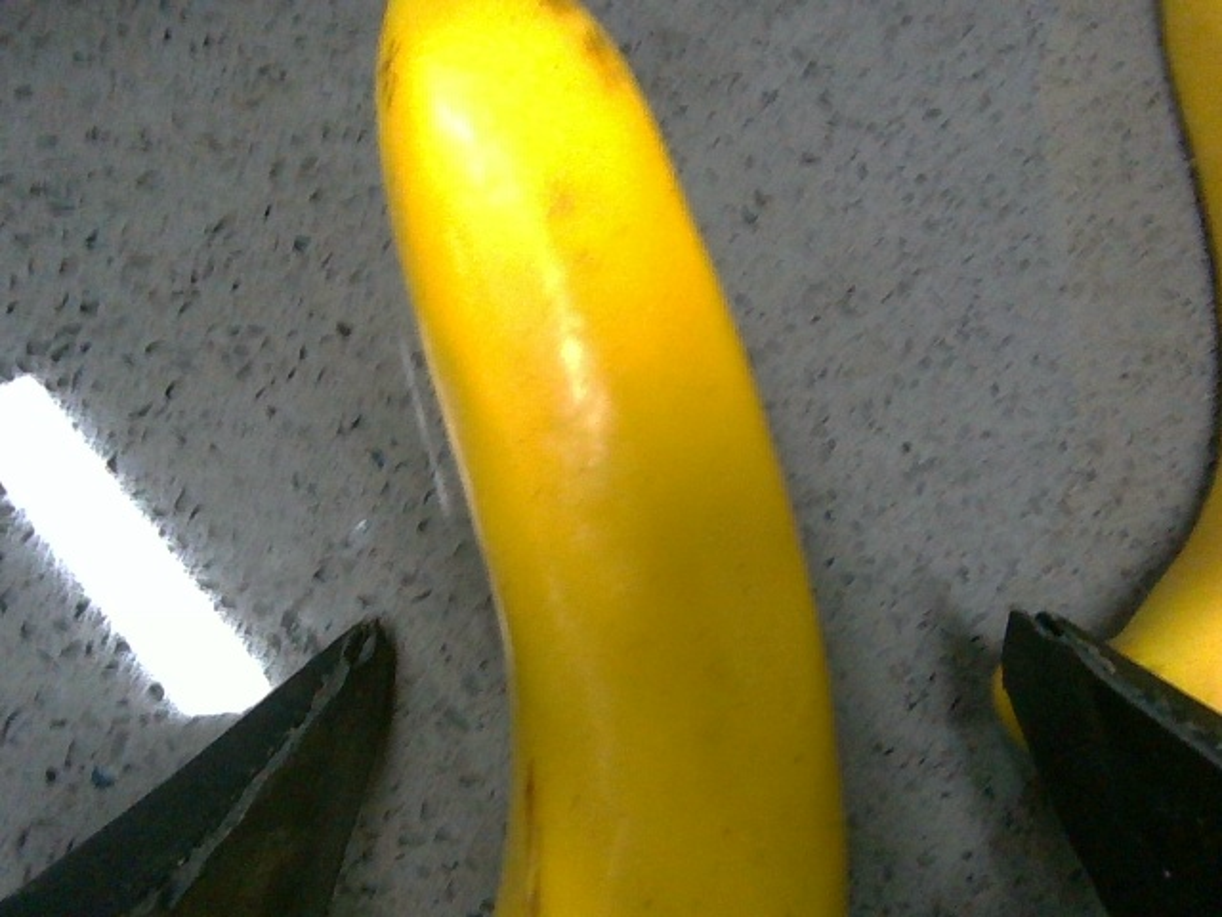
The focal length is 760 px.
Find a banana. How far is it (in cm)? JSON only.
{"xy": [676, 778], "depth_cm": 7.6}
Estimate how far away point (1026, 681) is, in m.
0.095
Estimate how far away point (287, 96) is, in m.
0.117
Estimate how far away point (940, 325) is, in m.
0.144
